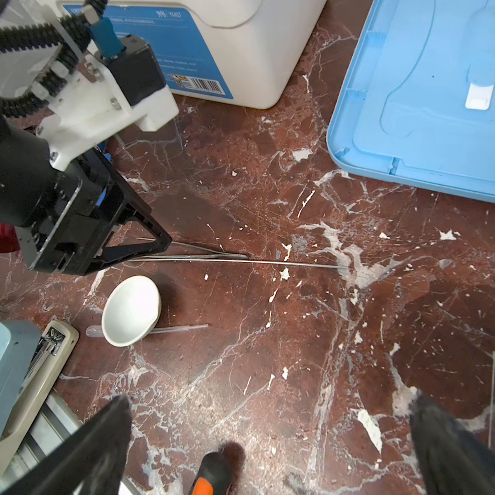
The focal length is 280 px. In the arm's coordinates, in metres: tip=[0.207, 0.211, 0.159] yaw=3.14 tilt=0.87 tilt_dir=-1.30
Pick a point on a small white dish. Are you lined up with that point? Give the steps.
Small white dish: at (131, 309)
Spot straight below the gripper: (319, 379)
Error right in the image ≈ -0.185 m
Error up in the image ≈ 0.061 m
Image right, in the arm's axes = (cos(yaw), sin(yaw)) = (cos(3.14), sin(3.14)) = (-1.000, 0.002)
Image up, in the arm's axes = (-sin(yaw), cos(yaw)) = (-0.002, -1.000)
Move = error right × image right + error up × image up = -0.185 × (-1.000, 0.002) + 0.061 × (-0.002, -1.000) = (0.185, -0.061) m
Goal = tip + move = (0.207, 0.211) + (0.185, -0.061) = (0.392, 0.150) m
Length of the move = √(0.185² + (-0.061)²) = 0.195 m
Lined up (within 0.02 m)? 0.195 ≥ 0.02, so no
